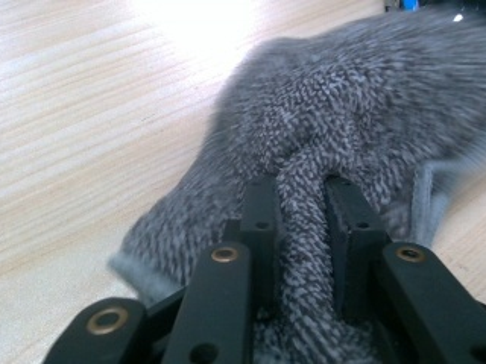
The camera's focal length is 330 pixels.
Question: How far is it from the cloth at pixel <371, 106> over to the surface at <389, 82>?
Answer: It comes to 0.9 centimetres.

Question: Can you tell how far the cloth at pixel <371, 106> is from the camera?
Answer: 9.1 centimetres, roughly.

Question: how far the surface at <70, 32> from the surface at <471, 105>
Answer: Approximately 20.3 centimetres.

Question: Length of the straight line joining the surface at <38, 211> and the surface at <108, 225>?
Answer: About 3.0 centimetres apart.

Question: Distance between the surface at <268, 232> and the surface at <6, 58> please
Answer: Estimated: 19.0 centimetres.

